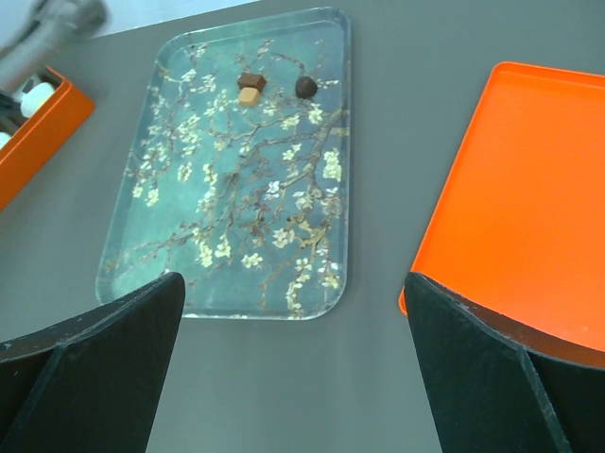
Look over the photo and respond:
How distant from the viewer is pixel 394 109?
1.495 feet

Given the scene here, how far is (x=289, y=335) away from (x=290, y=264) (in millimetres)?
76

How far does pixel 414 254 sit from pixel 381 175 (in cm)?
10.2

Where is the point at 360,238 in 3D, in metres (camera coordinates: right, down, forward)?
(0.063, 0.009, 0.405)

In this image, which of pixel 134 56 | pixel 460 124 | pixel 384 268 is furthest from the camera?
pixel 134 56

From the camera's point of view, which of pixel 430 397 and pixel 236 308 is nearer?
pixel 430 397

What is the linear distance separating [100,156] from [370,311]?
18.14 inches

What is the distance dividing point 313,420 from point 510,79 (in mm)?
436

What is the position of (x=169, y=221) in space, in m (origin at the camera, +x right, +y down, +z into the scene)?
(-0.170, -0.011, 0.473)

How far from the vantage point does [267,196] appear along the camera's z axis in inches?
17.70

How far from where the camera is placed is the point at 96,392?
85mm

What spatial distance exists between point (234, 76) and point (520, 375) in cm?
55.3

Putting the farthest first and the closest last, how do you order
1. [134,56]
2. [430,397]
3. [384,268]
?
[134,56]
[384,268]
[430,397]

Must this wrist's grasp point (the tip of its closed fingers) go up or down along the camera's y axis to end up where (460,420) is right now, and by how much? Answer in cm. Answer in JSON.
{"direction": "down", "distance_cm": 3.1}

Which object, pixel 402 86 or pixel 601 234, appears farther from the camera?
pixel 402 86

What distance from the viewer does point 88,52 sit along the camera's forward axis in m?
0.670

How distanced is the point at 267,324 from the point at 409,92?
0.329 metres

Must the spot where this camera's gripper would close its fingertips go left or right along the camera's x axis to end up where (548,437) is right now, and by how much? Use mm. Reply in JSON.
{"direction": "right", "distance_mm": 48}

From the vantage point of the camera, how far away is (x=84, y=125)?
0.595 meters

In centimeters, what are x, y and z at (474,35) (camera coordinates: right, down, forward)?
(21.9, -24.9, 46.8)

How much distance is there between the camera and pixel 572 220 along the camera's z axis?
35.7 cm

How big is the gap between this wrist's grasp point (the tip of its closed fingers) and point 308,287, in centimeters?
25.2

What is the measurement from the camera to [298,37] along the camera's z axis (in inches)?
21.34

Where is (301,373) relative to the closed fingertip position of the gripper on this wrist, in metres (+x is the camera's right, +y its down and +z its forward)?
(0.002, 0.123, 0.219)

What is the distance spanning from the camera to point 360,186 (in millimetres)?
428

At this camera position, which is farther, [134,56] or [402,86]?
[134,56]

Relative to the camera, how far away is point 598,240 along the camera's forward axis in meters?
0.346
